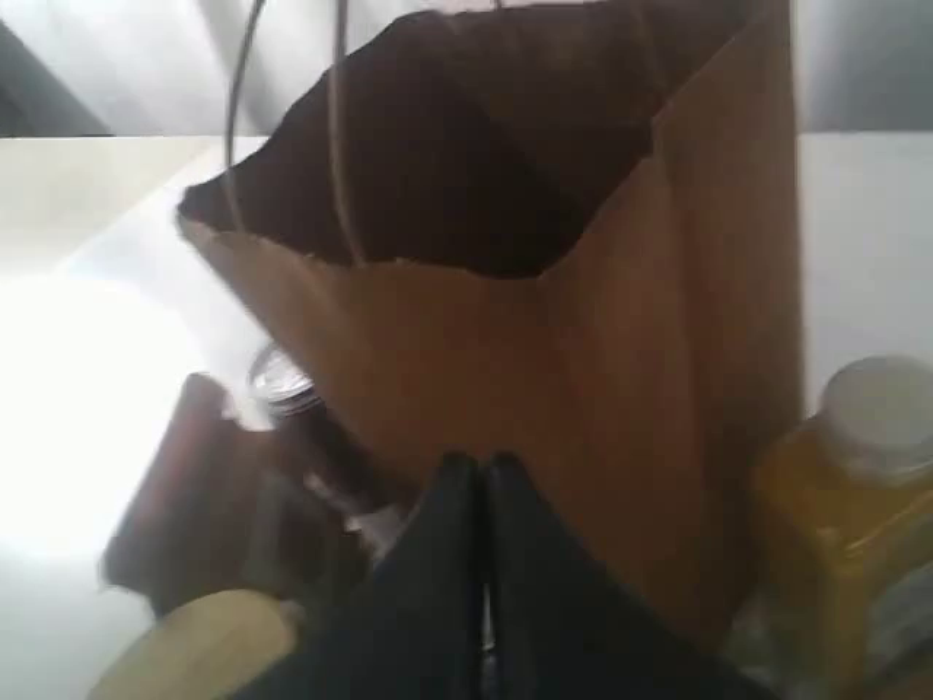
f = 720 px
Relative to the jaws, the side-to-side position of the lid @ (876, 407) is 150 mm to the right.
For the fingertips to be even with the lid @ (876, 407), the arm must advance 130 mm.
